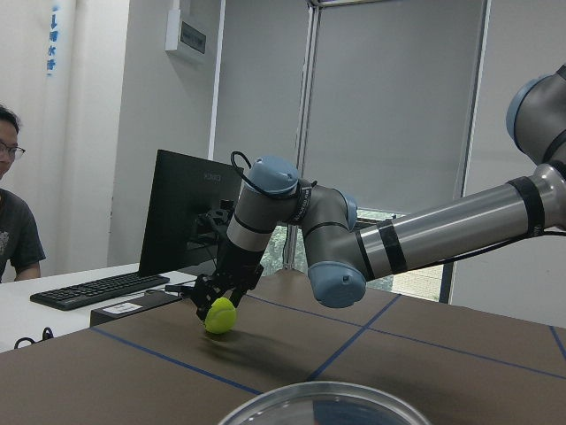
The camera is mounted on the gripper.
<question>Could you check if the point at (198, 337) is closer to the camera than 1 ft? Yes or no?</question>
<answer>No</answer>
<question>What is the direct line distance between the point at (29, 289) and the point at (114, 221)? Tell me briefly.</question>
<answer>3.7 ft</answer>
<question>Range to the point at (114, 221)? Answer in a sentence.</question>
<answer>The point at (114, 221) sits about 7.7 ft away.</answer>
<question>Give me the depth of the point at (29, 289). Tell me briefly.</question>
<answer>Around 4.1 ft.</answer>
